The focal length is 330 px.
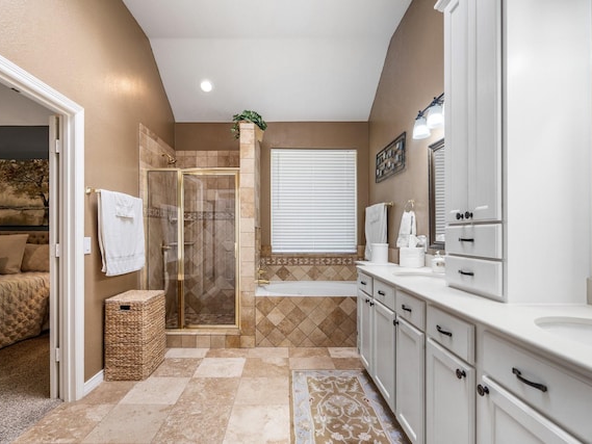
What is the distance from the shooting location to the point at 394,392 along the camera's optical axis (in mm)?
1863

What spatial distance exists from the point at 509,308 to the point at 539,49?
40.0 inches

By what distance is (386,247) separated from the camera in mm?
3265

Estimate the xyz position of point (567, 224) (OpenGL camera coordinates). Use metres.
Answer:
(1.07, -0.01, -1.32)

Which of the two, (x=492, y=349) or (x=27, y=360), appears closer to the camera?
(x=492, y=349)

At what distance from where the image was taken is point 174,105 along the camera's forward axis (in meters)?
4.08

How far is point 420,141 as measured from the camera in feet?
8.89

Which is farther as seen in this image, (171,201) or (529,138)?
(171,201)

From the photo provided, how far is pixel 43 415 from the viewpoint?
1965mm

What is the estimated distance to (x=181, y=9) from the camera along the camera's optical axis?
3.03 metres

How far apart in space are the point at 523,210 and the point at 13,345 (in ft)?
13.7

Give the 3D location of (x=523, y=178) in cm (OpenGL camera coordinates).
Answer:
(89, 17, -131)

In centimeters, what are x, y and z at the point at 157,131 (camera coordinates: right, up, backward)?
(-159, 103, -367)

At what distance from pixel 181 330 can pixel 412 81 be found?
3.21 meters

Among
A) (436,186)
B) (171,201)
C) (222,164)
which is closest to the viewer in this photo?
(436,186)

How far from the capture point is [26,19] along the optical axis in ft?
5.61

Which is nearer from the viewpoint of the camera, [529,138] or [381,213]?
[529,138]

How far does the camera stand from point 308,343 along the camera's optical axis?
3261 millimetres

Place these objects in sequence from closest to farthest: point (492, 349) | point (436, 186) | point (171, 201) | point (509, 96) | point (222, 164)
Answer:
point (492, 349), point (509, 96), point (436, 186), point (171, 201), point (222, 164)

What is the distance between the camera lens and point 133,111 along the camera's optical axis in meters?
3.02

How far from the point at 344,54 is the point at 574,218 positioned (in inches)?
118

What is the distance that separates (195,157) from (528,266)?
12.9ft

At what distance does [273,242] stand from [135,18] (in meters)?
2.87
